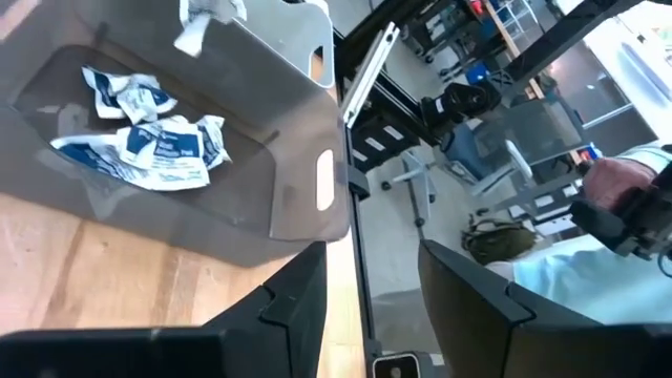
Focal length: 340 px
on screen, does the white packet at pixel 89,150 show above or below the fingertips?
above
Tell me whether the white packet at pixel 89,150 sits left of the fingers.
yes
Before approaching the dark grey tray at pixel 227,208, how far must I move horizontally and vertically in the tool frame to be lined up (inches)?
left 3.8 in and down 1.8 in
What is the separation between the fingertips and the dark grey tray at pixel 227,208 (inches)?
approx. 7.0 in
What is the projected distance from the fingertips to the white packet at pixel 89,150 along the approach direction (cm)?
approx. 9.2 cm
